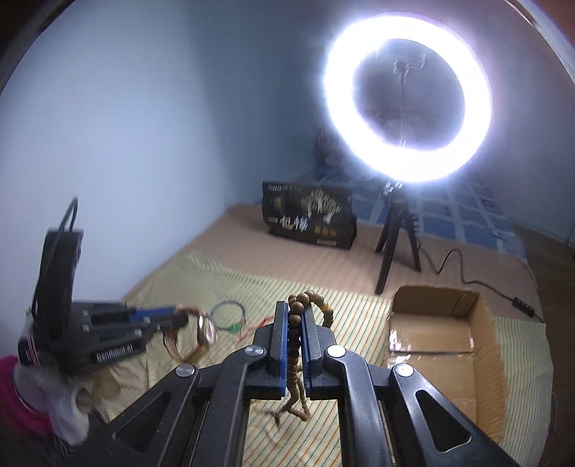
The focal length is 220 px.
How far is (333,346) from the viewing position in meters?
0.078

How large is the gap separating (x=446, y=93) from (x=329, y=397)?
13.32 inches

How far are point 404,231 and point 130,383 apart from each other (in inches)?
28.64

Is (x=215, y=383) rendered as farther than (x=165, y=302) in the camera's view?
No

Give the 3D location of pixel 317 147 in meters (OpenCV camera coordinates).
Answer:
(0.157, -0.570, 1.137)

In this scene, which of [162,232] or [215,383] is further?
[162,232]

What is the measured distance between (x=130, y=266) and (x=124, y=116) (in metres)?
0.398

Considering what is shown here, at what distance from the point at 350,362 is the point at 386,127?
342mm

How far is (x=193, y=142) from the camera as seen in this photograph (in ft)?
1.859

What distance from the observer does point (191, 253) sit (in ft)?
1.891

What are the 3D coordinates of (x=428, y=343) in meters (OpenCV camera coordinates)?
(0.218, 0.147, 0.272)

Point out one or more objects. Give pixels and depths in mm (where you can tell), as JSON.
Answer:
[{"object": "cardboard box", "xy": [442, 341], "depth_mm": 267}, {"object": "long brown wooden bead strand", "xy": [295, 334]}]

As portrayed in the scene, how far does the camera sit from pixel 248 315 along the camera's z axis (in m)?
0.390

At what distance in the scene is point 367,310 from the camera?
361 mm

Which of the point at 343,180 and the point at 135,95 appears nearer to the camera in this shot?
the point at 135,95

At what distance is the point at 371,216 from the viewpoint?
0.654 metres

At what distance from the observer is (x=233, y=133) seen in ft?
2.236

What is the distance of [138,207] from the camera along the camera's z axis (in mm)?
476
